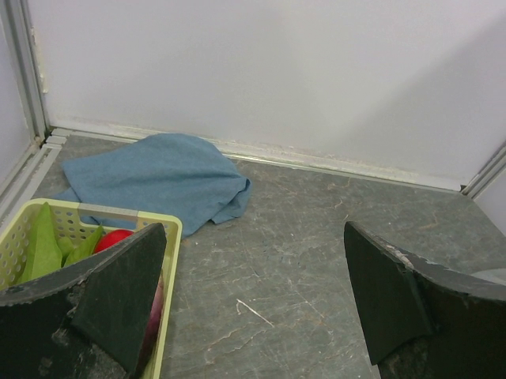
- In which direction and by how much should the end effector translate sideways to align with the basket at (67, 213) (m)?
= left: 0.262
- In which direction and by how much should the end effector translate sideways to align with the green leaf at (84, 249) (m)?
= left: 0.225
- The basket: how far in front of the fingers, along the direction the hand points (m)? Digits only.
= 0.168
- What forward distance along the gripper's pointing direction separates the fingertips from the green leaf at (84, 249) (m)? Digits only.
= 0.118
